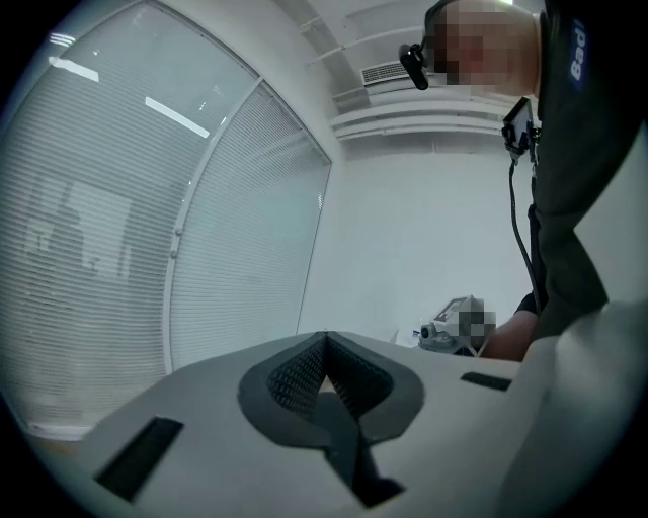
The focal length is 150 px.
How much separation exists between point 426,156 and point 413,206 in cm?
75.0

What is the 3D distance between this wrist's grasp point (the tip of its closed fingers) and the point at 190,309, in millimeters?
931

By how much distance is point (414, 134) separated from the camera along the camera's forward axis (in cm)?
152.8

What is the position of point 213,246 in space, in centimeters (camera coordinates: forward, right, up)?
(73.8, -62.0, 7.0)

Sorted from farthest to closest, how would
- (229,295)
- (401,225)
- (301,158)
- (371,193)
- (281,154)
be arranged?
(371,193) > (401,225) > (301,158) > (281,154) > (229,295)

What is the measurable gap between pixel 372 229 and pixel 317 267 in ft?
2.31

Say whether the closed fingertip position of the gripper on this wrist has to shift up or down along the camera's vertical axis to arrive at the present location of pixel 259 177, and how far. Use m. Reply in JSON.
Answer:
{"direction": "up", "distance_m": 0.613}

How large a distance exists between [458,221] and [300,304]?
1769 millimetres

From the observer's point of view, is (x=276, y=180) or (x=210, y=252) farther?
(x=276, y=180)

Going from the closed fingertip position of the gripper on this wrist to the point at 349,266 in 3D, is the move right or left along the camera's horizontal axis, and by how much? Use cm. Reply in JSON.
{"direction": "right", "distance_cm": 25.3}

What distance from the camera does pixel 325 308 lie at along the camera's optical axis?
5.219ft

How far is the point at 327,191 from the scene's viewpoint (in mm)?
1635

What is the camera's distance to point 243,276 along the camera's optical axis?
93.1 centimetres

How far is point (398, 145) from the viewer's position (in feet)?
5.26

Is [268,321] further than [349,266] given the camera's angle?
No

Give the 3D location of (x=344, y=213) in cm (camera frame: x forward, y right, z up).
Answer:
(172.4, 23.4, 52.3)

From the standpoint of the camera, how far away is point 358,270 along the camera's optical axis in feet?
4.98

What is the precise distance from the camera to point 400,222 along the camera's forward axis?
142.6 centimetres

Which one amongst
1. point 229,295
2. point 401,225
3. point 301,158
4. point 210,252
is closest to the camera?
point 210,252

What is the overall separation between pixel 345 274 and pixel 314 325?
649mm

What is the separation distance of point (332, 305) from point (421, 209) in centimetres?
134.7

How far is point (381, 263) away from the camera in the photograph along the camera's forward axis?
4.711ft

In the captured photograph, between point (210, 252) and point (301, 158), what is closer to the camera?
point (210, 252)

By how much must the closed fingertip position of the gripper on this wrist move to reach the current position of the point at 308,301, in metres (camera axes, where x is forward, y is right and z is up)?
(1.410, -0.175, -0.390)

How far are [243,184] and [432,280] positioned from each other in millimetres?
1670

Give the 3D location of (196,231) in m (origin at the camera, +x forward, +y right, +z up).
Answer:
(0.650, -0.662, 0.144)

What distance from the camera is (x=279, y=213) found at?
114.0 centimetres
